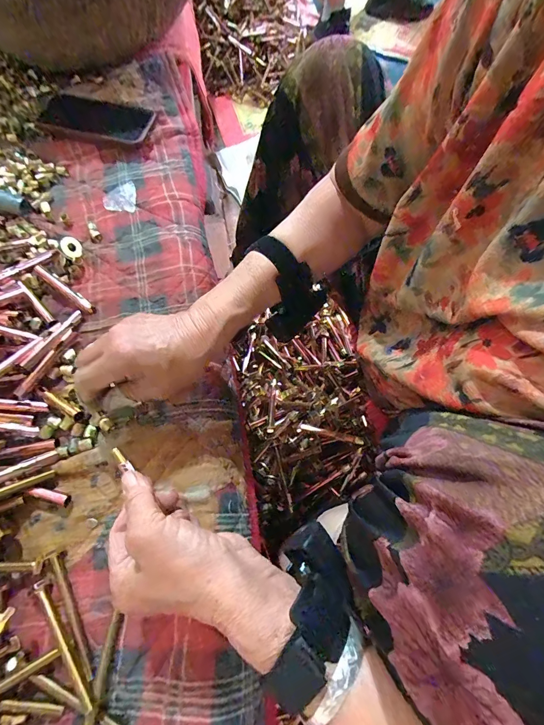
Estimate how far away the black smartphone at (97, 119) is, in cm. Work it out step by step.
Edges: (41, 111), (150, 131)
Physical size parallel to the image plane ≈ 16.1 cm
Apparent size = sqrt((150 - 41)^2 + (131 - 111)^2) = 111 px
Focal length ≈ 340 px
Distance from the camera = focal length * physical size / apparent size = 340 * 16.1 / 111 = 49.3 cm
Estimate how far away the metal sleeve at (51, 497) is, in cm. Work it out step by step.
Edges: (27, 490), (68, 505)
Physical size parallel to the image plane ≈ 4.1 cm
Apparent size = sqrt((68 - 27)^2 + (505 - 490)^2) = 44 px
Distance from the camera = focal length * physical size / apparent size = 340 * 4.1 / 44 = 31.7 cm
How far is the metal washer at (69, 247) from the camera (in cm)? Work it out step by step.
Edges: (71, 236), (71, 259)
Physical size parallel to the image plane ≈ 2.9 cm
Apparent size = 259 - 236 = 23 px
Distance from the camera = focal length * physical size / apparent size = 340 * 2.9 / 23 = 42.9 cm
